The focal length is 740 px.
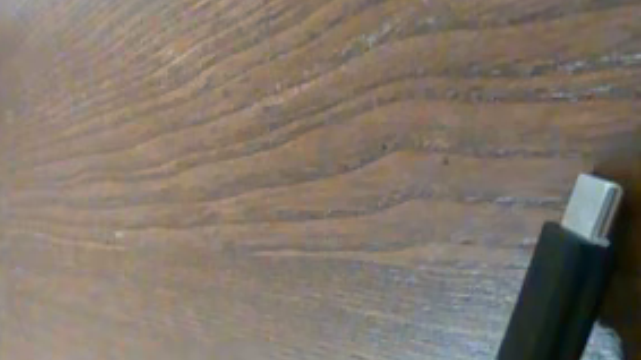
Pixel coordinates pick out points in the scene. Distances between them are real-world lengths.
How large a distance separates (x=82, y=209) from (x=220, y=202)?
13.0 cm

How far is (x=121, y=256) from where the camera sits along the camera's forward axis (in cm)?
25.8

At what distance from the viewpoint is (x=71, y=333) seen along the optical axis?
33.1cm

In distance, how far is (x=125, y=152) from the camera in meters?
0.241

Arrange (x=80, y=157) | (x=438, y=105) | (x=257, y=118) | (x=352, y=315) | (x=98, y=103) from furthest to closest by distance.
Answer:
(x=80, y=157), (x=98, y=103), (x=257, y=118), (x=352, y=315), (x=438, y=105)

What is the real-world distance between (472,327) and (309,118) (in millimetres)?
54

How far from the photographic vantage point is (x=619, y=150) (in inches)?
3.27

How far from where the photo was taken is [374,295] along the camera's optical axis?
0.130 meters

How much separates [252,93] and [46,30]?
0.183 metres

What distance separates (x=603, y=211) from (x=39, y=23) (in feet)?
0.948

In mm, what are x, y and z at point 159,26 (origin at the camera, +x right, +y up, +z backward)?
(-42, 42, -204)

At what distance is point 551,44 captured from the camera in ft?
0.296

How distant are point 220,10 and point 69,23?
0.132 metres

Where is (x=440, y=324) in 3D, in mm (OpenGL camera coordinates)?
(19, -23, -115)

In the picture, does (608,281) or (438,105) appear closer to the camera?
(608,281)

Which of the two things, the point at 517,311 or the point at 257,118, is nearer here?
the point at 517,311

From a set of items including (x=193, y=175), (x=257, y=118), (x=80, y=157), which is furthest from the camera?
(x=80, y=157)

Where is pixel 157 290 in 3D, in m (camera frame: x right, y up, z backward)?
(-0.048, -0.033, -0.229)

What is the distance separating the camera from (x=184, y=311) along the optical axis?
0.212 m

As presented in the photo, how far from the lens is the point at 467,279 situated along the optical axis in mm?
109

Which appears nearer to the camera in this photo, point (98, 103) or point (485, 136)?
point (485, 136)

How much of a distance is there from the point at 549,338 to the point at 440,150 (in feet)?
0.120

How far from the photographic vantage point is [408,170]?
118 mm
